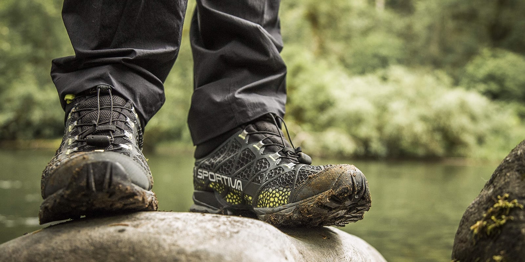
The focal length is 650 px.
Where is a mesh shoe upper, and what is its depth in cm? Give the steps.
Location: (258, 169)
Edge pixels: (195, 167), (356, 169)
Span in the image = √((356 − 195)² + (169 − 167)²) = 161 px
Actual span ≈ 25.0 cm
Depth = focal length × actual span ÷ span in the image = 650 × 25.0 ÷ 161 = 100.9 cm
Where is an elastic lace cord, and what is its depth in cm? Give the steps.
Location: (98, 120)
Edge pixels: (81, 148), (111, 89)
Span in the image = √((111 − 81)² + (148 − 89)²) = 66 px
Actual span ≈ 8.8 cm
Depth = focal length × actual span ÷ span in the image = 650 × 8.8 ÷ 66 = 86.7 cm
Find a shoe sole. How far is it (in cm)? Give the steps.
Location: (301, 211)
Edge pixels: (191, 211), (370, 204)
Span in the image = √((370 − 191)² + (211 − 204)²) = 179 px
Actual span ≈ 24.8 cm
Depth = focal length × actual span ÷ span in the image = 650 × 24.8 ÷ 179 = 90.1 cm
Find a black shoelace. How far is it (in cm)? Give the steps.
Location: (284, 149)
Edge pixels: (269, 114), (309, 164)
Span in the image = √((309 − 269)² + (164 − 114)²) = 64 px
Actual span ≈ 9.9 cm
Depth = focal length × actual span ÷ span in the image = 650 × 9.9 ÷ 64 = 100.5 cm
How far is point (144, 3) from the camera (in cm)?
94.4
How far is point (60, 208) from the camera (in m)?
0.775
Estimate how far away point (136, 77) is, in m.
0.946
